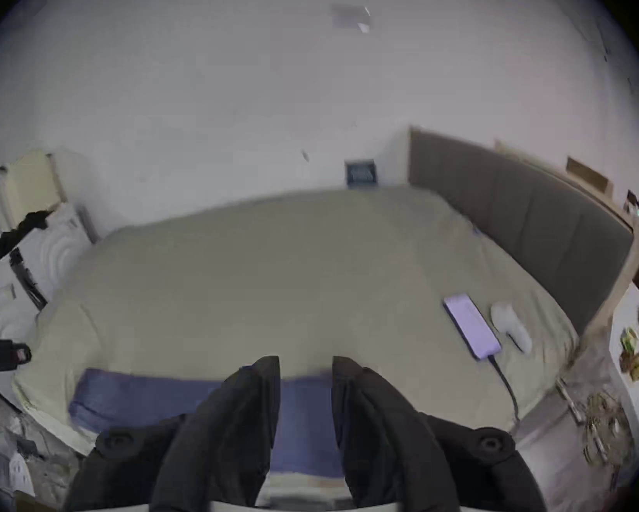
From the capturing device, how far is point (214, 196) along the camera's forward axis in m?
1.132

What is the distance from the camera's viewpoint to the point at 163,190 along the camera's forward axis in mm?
1043

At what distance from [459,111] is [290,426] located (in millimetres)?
1697

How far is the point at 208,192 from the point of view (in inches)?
43.79

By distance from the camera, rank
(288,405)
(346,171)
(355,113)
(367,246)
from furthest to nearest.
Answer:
(346,171)
(355,113)
(367,246)
(288,405)

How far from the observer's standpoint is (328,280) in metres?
0.561

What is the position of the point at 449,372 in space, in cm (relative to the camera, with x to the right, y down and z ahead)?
(25.3, 21.9, 33.8)

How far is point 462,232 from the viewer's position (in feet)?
2.172

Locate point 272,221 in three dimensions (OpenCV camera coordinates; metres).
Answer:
(-0.193, -0.144, 0.885)

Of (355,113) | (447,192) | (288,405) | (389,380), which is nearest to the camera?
(288,405)

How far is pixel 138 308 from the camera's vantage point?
490mm

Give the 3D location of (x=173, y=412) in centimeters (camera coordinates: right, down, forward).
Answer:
(-26.4, 28.6, 27.4)

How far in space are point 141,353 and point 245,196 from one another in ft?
3.217

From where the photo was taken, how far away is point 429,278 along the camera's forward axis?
0.536 m

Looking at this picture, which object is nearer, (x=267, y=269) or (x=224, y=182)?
(x=267, y=269)

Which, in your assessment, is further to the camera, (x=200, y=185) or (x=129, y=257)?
(x=200, y=185)

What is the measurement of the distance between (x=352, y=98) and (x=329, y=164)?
391 mm

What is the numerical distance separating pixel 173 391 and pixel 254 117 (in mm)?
1165

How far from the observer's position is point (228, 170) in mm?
1076

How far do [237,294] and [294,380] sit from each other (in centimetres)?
28.7

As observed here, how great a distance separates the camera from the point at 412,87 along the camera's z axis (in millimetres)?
944

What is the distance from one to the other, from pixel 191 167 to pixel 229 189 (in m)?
0.255

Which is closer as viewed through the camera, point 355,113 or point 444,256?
point 444,256
